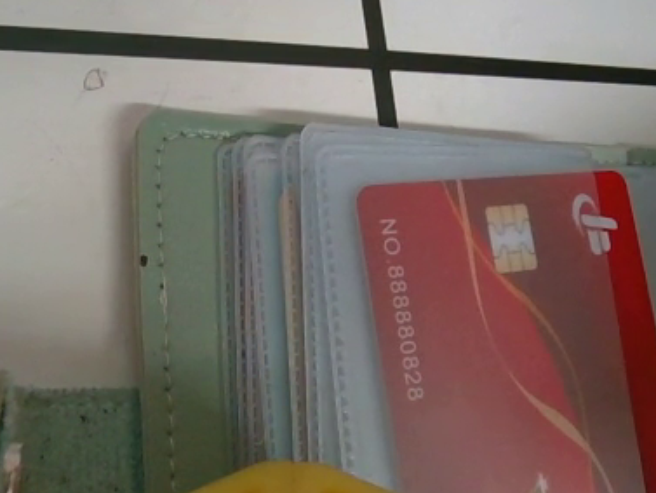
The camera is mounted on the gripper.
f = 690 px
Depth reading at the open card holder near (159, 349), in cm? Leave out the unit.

9.6

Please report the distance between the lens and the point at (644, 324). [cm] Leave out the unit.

12.0

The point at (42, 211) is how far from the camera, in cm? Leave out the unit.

9.7

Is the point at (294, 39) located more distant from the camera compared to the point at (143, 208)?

yes

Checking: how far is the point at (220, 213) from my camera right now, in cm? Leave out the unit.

10.0

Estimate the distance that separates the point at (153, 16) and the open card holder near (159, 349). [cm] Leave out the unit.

5.4

